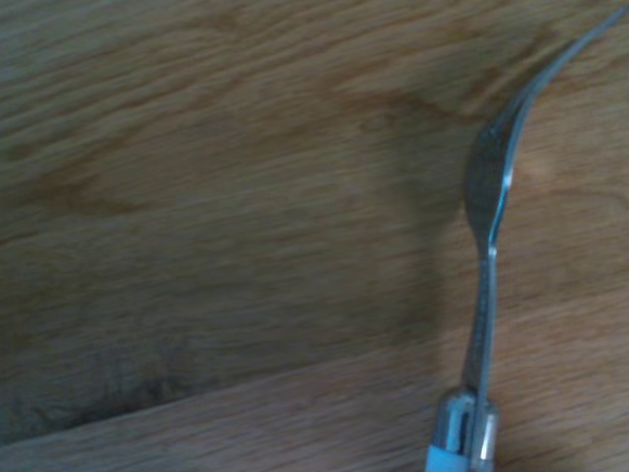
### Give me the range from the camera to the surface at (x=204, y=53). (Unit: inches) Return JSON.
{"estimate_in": 6.7}

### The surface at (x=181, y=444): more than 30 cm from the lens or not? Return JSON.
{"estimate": false}

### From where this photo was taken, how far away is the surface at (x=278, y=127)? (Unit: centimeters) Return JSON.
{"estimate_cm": 16.5}

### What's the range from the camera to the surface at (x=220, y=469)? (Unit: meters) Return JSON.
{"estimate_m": 0.151}

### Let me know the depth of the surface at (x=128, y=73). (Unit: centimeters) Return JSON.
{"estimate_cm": 16.9}

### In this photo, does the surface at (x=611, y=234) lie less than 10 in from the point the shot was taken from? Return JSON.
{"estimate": true}

